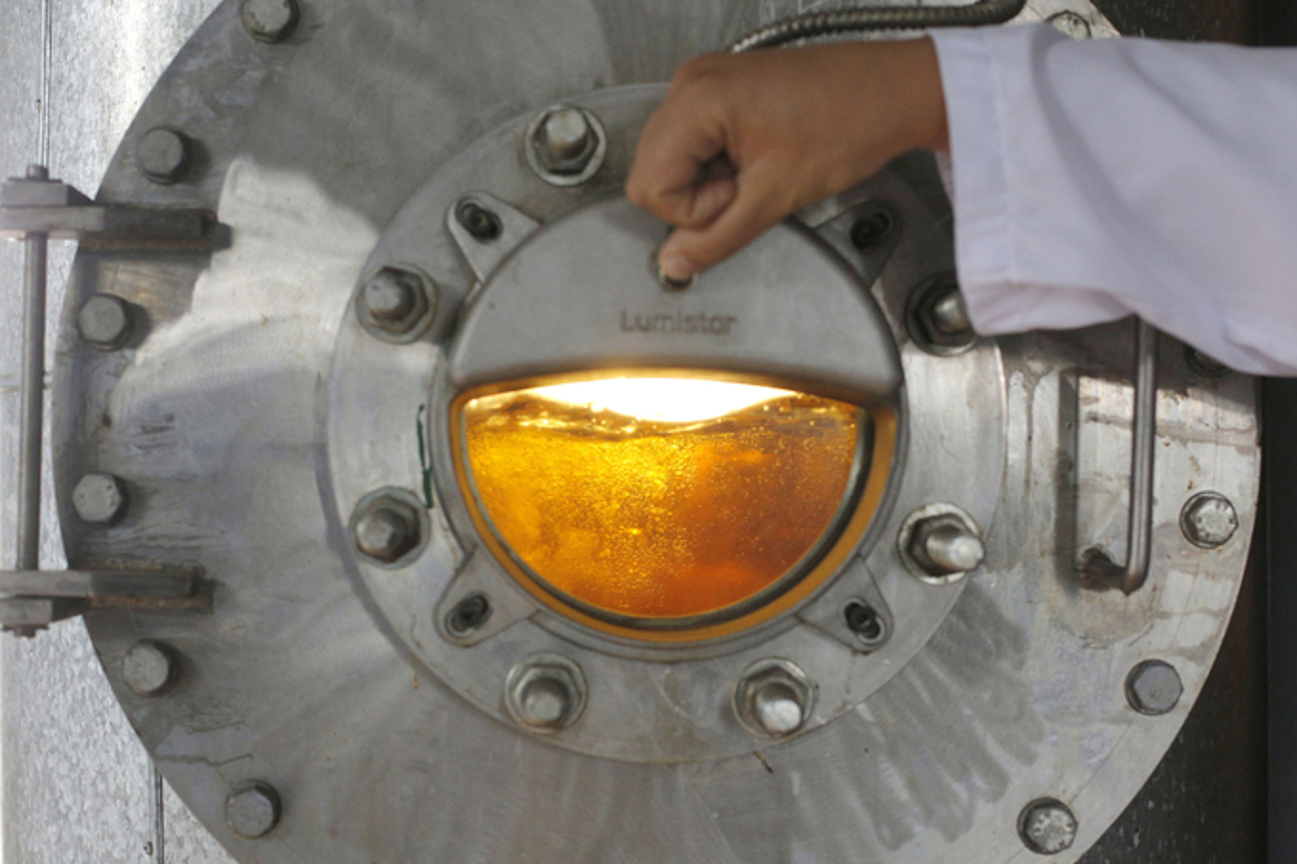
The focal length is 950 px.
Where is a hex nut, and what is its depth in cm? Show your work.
Pixel: (397, 304)
Endpoints: (357, 313), (439, 292)
Apparent size = √((439 - 357)² + (313 - 292)²) = 85 px
Physical size ≈ 3.1 cm
Depth = focal length × physical size / apparent size = 950 × 3.1 / 85 = 34.6 cm
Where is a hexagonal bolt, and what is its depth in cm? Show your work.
Pixel: (565, 145)
Endpoints: (527, 149), (607, 142)
Apparent size = √((607 - 527)² + (149 - 142)²) = 80 px
Physical size ≈ 2.9 cm
Depth = focal length × physical size / apparent size = 950 × 2.9 / 80 = 34.4 cm
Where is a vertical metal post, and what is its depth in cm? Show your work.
Pixel: (31, 395)
Endpoints: (27, 567), (39, 166)
Apparent size = √((39 - 27)² + (567 - 166)²) = 401 px
Physical size ≈ 14.9 cm
Depth = focal length × physical size / apparent size = 950 × 14.9 / 401 = 35.3 cm
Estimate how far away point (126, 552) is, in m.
0.356
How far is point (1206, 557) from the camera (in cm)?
37.9
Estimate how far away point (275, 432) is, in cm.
35.1
